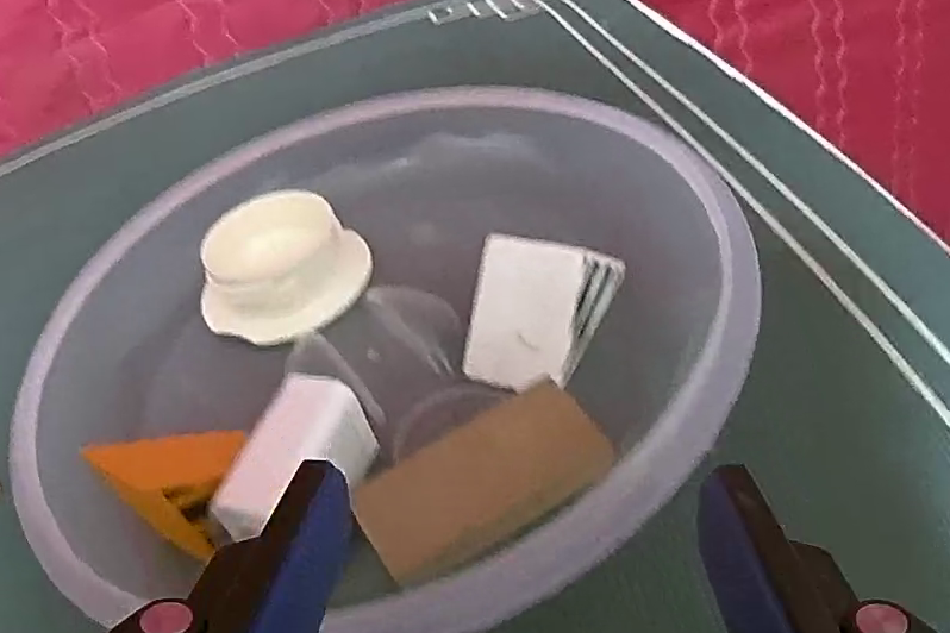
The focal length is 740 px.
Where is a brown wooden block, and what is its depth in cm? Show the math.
Location: (532, 452)
Edges: (374, 546), (591, 420)
Size in pixels = √((591 - 374)² + (546 - 420)²) = 251 px
True size ≈ 5.9 cm
Distance from the camera = focal length × true size / size in pixels = 740 × 5.9 / 251 = 17.4 cm
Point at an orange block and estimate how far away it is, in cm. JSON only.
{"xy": [169, 478], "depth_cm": 15.6}
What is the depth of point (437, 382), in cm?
21.1
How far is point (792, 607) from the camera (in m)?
0.07
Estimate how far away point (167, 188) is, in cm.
35.5
